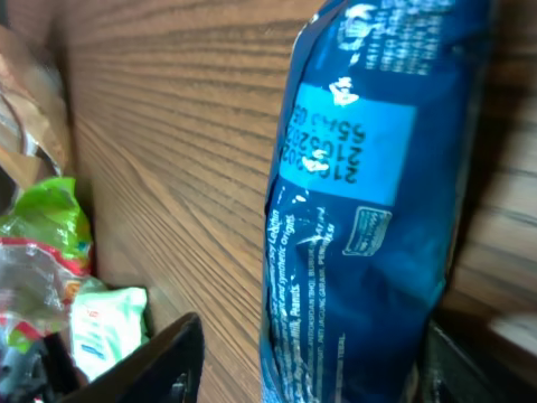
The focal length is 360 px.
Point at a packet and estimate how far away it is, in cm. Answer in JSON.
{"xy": [368, 184], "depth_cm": 6.7}
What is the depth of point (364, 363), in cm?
7.9
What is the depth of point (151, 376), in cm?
6.5
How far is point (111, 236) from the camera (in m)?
0.283
